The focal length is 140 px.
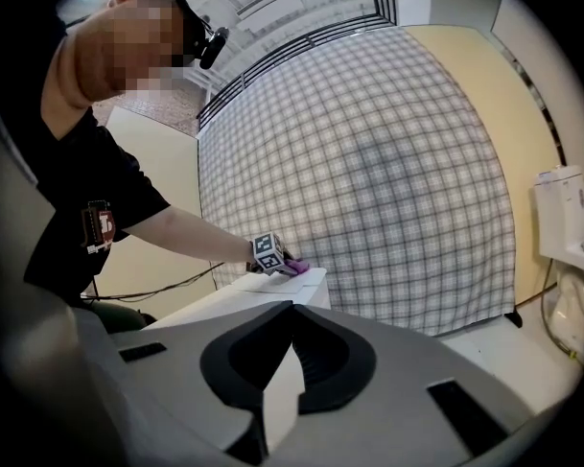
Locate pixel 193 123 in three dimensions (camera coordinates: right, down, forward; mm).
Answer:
(-2143, -2363, 2314)

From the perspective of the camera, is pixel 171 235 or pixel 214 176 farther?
pixel 214 176

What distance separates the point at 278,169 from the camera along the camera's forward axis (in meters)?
0.713

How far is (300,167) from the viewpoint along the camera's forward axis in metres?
0.657

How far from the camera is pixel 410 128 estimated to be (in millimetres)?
416

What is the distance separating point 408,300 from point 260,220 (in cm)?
82.7

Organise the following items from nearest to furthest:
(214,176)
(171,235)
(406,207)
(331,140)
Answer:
(171,235) → (406,207) → (331,140) → (214,176)

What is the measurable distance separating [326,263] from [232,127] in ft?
3.669

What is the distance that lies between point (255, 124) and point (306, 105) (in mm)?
343

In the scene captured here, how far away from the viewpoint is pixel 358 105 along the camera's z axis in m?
0.499

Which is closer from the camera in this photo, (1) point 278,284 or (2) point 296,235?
(1) point 278,284

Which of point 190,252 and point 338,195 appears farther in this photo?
point 338,195

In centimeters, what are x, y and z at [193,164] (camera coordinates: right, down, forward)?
(-91.5, -63.4, 111.7)

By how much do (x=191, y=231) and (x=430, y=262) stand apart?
81.3 cm

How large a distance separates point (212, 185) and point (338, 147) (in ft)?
3.161

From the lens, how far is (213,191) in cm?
103.7

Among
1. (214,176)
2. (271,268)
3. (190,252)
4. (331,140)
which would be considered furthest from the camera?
(214,176)

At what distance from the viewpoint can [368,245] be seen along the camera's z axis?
552 millimetres

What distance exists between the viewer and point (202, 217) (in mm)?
1164

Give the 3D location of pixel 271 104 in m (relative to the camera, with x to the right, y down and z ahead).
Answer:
(-0.127, -0.784, 0.699)

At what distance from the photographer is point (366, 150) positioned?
51.7 centimetres

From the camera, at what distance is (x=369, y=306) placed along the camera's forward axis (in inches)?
22.10

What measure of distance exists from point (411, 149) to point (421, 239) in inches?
14.47
